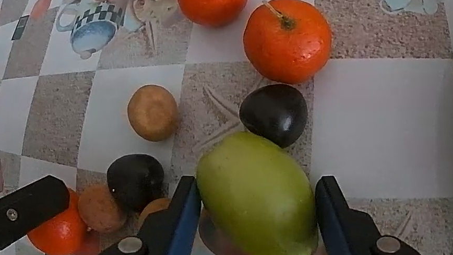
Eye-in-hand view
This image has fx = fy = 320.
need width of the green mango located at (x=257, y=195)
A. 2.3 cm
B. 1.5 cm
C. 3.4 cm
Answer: C
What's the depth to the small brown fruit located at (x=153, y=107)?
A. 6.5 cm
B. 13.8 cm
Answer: B
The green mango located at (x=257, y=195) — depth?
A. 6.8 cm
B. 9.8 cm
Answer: B
